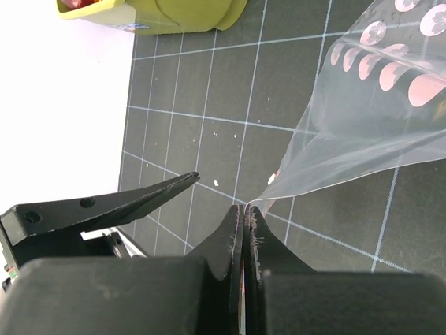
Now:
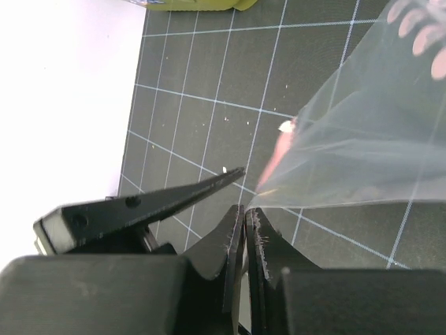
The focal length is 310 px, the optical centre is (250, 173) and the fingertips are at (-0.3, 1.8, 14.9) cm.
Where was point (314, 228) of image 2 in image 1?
[303, 232]
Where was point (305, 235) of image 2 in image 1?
[295, 240]
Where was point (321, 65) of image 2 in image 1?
[299, 76]
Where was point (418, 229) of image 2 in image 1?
[398, 226]
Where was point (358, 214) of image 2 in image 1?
[342, 216]
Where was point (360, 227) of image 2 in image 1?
[345, 228]
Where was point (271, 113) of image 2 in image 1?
[256, 125]
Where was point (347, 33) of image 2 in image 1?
[321, 45]
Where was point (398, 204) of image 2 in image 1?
[378, 203]
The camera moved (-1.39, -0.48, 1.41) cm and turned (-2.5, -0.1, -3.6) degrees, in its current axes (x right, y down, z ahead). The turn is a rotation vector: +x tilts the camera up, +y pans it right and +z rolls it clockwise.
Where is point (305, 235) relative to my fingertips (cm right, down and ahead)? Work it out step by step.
Same point in image 1: (295, 240)
Lens distortion: small
With the camera's turn undone = (295, 240) rotated by (2.5, 0.1, 3.6) degrees = (291, 229)
Parallax in x = 291 − 305 = -14 px
Pixels from centre = 291 − 250 = 41 px
Depth = (focal length × move right − pixels from centre × move ahead) ÷ parallax = (310 × (-1.39) − 41 × 1.41) ÷ (-14) = (-430.9 − 57.81) ÷ (-14) = -488.71 ÷ (-14) = 34.9 cm
Right of the camera = (x − centre x) × depth ÷ focal length = (305 − 250) × 34.9 ÷ 310 = 6.2 cm
Down from the camera = (y − centre y) × depth ÷ focal length = (235 − 173) × 34.9 ÷ 310 = 7.0 cm
Offset = (right, down, depth) − fingertips = (6.2, 7.0, 34.9) − (-0.3, 1.8, 14.9) = (6.5, 5.2, 20.0) cm
Is that point where the fingertips would close? no
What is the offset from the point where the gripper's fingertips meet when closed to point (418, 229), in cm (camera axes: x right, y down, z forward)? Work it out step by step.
Same point in image 1: (398, 226)
Lens distortion: small
With the camera's turn undone = (398, 226) rotated by (2.5, 0.1, 3.6) degrees = (394, 221)
Parallax in x = 394 − 418 = -24 px
Pixels from centre = 394 − 250 = 144 px
Depth = (focal length × move right − pixels from centre × move ahead) ÷ parallax = (310 × (-1.39) − 144 × 1.41) ÷ (-24) = (-430.9 − 203.04) ÷ (-24) = -633.94 ÷ (-24) = 26.4 cm
Right of the camera ≈ 14.5 cm
Down from the camera ≈ 4.9 cm
Offset = (right, down, depth) − fingertips = (14.5, 4.9, 26.4) − (-0.3, 1.8, 14.9) = (14.8, 3.1, 11.5) cm
Is that point where the fingertips would close? no
